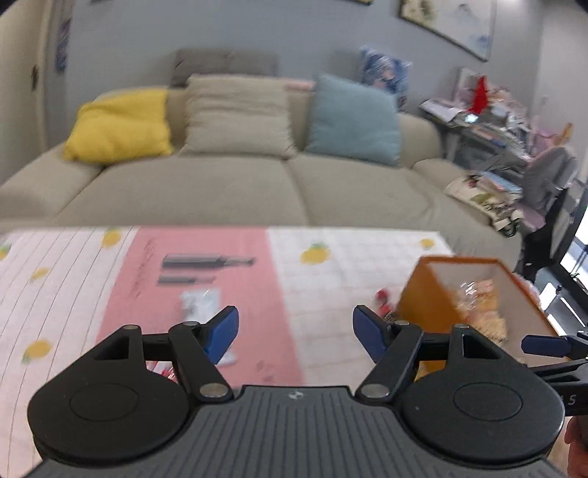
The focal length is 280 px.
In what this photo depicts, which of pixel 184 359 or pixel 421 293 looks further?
pixel 421 293

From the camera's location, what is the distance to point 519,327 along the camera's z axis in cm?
33.8

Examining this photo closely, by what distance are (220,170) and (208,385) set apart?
2.599 ft

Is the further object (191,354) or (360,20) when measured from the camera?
(360,20)

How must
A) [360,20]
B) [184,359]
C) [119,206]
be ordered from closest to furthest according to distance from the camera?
[184,359] → [119,206] → [360,20]

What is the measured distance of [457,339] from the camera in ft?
0.25

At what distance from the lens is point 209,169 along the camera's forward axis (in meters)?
0.78

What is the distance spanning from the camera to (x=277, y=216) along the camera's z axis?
63.8 cm

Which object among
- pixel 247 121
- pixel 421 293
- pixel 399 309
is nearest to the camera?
pixel 421 293

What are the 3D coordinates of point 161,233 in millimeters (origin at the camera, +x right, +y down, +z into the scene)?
(-272, -24, 509)

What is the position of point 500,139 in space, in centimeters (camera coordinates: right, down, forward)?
(94.7, -49.0, 93.4)

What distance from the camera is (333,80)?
1044 mm

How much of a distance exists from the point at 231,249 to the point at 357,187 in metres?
0.49

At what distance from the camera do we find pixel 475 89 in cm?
124.2

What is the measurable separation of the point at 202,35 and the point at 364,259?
1249 millimetres

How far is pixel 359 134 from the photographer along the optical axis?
1.06 metres

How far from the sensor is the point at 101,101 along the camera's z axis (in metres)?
0.79

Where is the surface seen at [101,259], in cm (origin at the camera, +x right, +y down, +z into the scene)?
(-35.5, 2.5, 41.2)

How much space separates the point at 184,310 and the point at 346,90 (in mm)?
1096

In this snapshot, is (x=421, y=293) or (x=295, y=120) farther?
(x=295, y=120)

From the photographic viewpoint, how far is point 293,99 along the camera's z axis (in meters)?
1.08

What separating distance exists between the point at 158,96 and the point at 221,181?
0.58 m

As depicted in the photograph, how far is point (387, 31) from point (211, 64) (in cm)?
94.9
